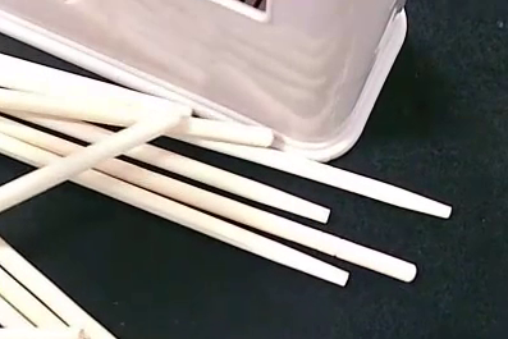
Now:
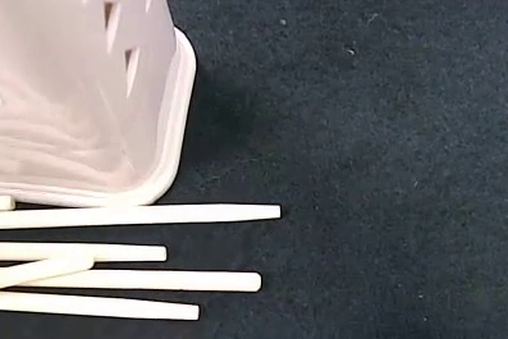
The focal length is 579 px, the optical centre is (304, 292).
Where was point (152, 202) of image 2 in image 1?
[326, 161]
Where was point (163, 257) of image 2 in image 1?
[324, 219]
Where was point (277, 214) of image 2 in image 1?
[446, 214]
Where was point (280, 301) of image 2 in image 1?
[426, 299]
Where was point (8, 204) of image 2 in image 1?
[188, 116]
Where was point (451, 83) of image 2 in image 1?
out of view
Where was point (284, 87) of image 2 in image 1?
[484, 90]
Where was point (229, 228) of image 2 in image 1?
[394, 212]
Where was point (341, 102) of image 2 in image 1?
out of view
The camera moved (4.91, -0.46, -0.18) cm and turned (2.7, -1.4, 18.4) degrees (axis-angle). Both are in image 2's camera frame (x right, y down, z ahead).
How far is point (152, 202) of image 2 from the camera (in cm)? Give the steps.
In image 1: (326, 161)
Lens distortion: small
With the camera's turn undone = (326, 161) rotated by (-2.7, 1.4, -18.4) degrees = (302, 186)
Shift in x = 302 - 152 = 150 px
Pixels from centre = 302 - 304 = -2 px
Depth = (focal length × move right - pixels from centre × move ahead) / shift = (579 × 4.91 - (-2) × (-0.18)) / 150 = (2842.89 - 0.36) / 150 = 2842.53 / 150 = 19.0 cm
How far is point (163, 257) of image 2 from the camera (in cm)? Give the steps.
In image 1: (324, 219)
Lens distortion: small
With the camera's turn undone = (324, 219) rotated by (-2.7, 1.4, -18.4) degrees = (318, 241)
Shift in x = 318 - 163 = 155 px
Pixels from centre = 318 - 304 = 14 px
Depth = (focal length × move right - pixels from centre × move ahead) / shift = (579 × 4.91 - 14 × (-0.18)) / 155 = (2842.89 - (-2.52)) / 155 = 2845.41 / 155 = 18.4 cm
